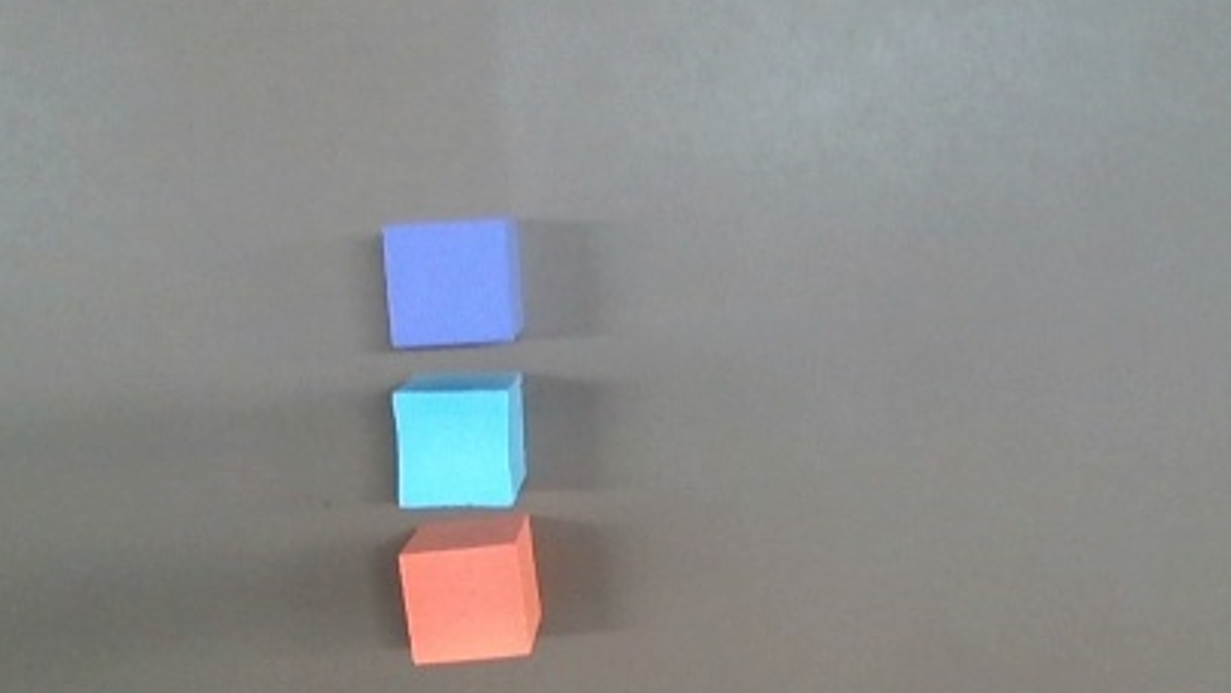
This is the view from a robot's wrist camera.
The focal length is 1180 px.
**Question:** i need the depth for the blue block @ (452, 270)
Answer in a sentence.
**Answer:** The depth of the blue block @ (452, 270) is 57.1 centimeters.

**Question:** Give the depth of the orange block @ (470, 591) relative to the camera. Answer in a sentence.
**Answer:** Seen from the camera, the orange block @ (470, 591) lies at a depth of 60.6 centimeters.

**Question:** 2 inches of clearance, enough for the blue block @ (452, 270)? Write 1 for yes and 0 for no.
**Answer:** 0

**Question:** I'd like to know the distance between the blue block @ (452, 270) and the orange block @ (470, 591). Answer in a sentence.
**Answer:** The vector from the blue block @ (452, 270) to the orange block @ (470, 591) has a length of 16.6 centimeters.

